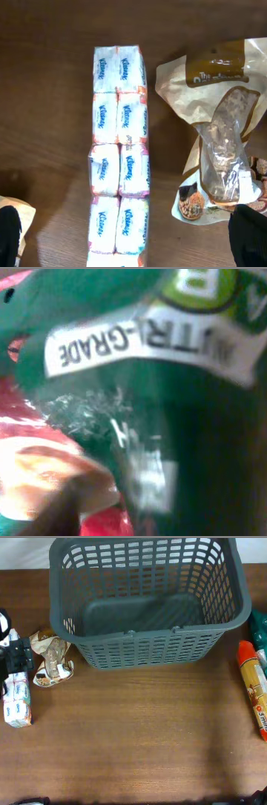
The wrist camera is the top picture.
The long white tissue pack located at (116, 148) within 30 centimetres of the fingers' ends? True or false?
true
